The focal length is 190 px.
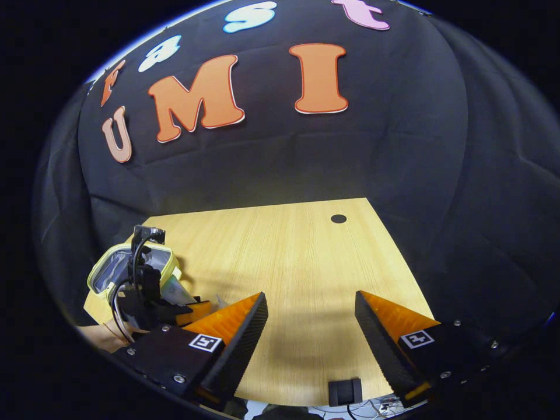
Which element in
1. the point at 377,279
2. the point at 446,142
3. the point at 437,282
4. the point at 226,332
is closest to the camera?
the point at 226,332

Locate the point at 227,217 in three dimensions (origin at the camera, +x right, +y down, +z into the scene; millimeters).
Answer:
(-211, 35, 738)

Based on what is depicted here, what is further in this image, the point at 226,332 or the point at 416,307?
the point at 416,307

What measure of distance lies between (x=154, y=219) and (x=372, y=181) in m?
1.070

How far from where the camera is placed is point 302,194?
726mm

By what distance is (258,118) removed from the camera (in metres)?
0.535

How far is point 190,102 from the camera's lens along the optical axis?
487 mm

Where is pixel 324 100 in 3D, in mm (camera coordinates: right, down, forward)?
(123, -387, 475)

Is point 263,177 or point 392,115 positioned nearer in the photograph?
point 392,115

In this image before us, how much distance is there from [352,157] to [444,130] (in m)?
0.393

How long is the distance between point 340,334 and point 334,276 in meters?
0.165

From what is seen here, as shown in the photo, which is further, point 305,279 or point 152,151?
point 152,151

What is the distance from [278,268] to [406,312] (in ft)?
1.311

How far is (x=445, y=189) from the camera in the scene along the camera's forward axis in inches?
19.09

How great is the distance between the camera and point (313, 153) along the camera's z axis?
0.606 m

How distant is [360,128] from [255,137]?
34.6 centimetres

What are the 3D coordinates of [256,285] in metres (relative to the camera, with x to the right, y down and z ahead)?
(-0.061, 0.207, 0.423)

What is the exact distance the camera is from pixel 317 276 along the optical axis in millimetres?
417

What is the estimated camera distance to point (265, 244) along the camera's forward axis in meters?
0.559

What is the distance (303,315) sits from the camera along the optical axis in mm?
328

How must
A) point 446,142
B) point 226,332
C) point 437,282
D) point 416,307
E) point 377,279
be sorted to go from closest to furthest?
point 226,332 < point 416,307 < point 377,279 < point 446,142 < point 437,282

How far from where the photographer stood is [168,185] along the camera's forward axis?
29.00 inches

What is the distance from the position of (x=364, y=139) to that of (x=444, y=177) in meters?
0.344
